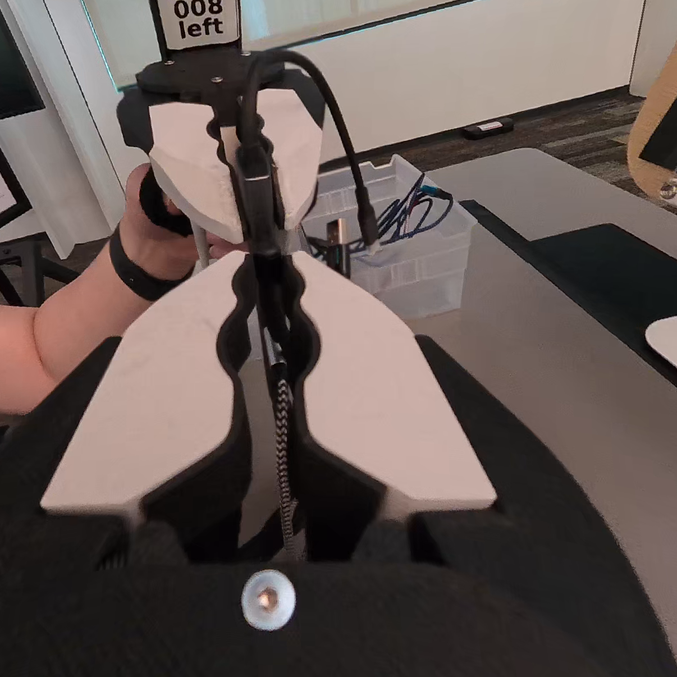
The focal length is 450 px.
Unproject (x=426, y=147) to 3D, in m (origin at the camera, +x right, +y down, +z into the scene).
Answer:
(0.550, -1.255, 2.894)

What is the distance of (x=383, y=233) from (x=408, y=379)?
473mm

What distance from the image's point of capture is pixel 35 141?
2.129 m

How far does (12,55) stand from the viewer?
1.025 m

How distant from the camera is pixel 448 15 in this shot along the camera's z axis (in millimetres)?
2528

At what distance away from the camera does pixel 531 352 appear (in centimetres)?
42.7

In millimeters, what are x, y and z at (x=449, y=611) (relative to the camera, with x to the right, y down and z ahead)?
(11, 29, 56)

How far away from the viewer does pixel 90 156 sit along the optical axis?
86.76 inches

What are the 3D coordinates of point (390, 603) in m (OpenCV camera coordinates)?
(0.005, 0.028, 0.055)

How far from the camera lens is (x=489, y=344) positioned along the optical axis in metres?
0.438

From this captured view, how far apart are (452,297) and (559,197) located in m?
0.280

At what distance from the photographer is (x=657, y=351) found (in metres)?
0.404

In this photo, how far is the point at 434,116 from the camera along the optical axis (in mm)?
2868

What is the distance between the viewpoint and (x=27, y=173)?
2.191m

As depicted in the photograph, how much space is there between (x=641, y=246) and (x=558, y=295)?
0.402ft
